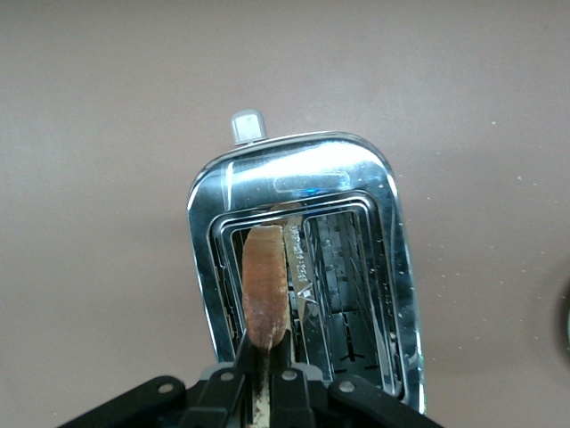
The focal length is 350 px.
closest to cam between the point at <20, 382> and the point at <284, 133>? The point at <284, 133>.
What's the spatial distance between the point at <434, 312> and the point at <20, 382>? 573 mm.
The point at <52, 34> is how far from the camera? 411 mm.
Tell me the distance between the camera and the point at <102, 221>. 440 mm.
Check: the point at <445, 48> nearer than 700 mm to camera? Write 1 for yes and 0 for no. 1
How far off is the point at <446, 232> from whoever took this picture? 412 mm.
